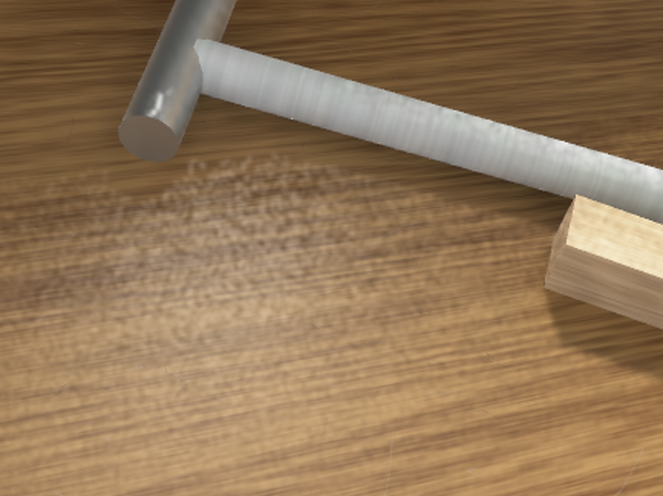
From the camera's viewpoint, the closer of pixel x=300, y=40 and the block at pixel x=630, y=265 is the block at pixel x=630, y=265.
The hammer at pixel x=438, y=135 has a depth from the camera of 57 centimetres.
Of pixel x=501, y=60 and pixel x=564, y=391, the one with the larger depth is pixel x=501, y=60.
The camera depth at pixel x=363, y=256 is 55 centimetres.
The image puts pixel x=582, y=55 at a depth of 67 centimetres.
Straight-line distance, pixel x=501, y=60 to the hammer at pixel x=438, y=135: 10 centimetres.
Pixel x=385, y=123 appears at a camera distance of 57 centimetres.
